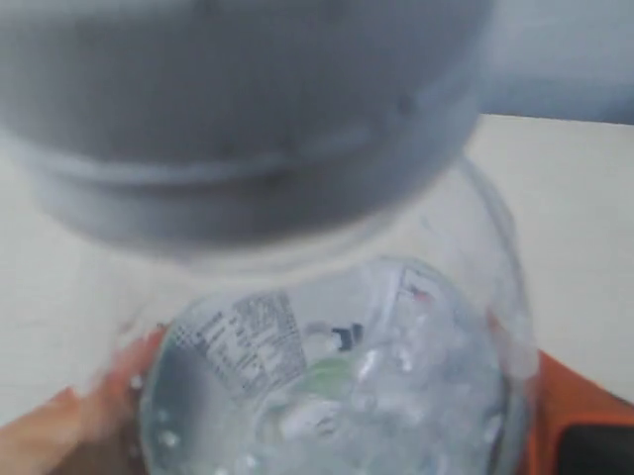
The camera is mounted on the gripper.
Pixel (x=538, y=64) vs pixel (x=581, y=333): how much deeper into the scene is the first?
About 6 inches.
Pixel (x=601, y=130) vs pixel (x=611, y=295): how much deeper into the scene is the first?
About 6 inches.
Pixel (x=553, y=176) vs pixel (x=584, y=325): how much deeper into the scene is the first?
About 4 inches.
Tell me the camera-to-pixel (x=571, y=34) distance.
About 22 inches.
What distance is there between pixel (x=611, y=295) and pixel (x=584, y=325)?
About 2 inches.
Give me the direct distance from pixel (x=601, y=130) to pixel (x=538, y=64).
About 5 inches.
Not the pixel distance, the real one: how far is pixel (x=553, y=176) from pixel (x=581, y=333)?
About 7 inches.
